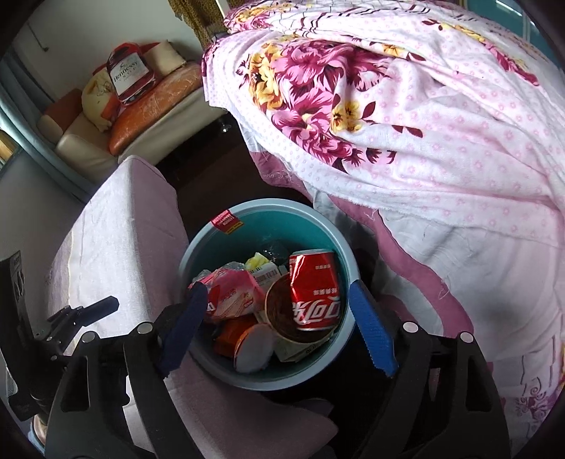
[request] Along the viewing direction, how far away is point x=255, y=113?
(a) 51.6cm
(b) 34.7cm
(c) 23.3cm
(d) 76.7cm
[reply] b
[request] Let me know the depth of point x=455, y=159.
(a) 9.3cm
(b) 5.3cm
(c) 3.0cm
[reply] a
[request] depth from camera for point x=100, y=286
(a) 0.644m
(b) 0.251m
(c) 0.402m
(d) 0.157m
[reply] b
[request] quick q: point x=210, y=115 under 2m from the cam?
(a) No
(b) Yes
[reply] b
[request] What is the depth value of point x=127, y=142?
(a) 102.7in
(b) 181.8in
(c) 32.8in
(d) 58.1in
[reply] c
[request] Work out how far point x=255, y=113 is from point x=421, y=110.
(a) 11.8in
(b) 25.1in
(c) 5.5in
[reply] a
